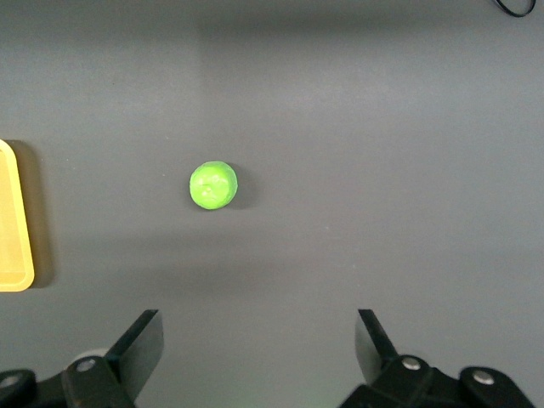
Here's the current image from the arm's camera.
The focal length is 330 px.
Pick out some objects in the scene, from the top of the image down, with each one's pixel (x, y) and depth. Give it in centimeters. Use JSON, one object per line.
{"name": "green ball", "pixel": [212, 185], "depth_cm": 49.6}
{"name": "yellow tray", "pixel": [16, 263], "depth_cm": 58.3}

